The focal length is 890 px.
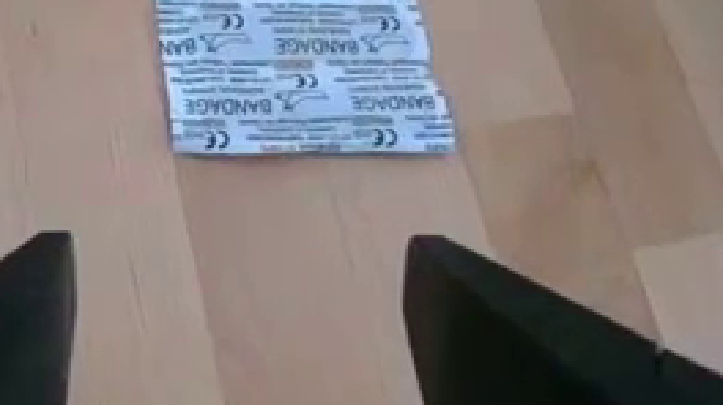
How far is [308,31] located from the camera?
0.286 m

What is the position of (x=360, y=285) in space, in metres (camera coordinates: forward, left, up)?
(0.268, 0.002, -0.024)

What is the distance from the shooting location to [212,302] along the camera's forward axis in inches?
9.81

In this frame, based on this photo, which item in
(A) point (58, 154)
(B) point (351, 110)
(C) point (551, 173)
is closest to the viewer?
(A) point (58, 154)

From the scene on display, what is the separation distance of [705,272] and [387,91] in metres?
0.118

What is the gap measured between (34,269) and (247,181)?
175mm

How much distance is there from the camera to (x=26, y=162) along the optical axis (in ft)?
0.782

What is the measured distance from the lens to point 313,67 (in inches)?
11.15

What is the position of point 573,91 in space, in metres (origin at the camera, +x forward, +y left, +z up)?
(0.320, -0.069, 0.038)

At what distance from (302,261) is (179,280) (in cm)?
3.7

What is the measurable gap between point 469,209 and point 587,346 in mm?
208

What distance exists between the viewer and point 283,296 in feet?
0.847

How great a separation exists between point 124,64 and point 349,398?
0.116m

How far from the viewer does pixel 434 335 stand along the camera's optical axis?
0.102 m

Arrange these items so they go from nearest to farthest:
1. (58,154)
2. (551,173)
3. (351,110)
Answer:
(58,154) → (351,110) → (551,173)

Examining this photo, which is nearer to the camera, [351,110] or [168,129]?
[168,129]

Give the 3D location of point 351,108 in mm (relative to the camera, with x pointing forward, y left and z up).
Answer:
(283, 4, 30)

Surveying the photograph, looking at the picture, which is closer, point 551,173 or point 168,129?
point 168,129

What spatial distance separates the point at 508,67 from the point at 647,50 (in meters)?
0.057

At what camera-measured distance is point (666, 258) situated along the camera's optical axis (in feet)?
1.028

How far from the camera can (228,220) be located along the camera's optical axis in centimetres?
25.8

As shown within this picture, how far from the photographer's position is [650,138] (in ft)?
1.069
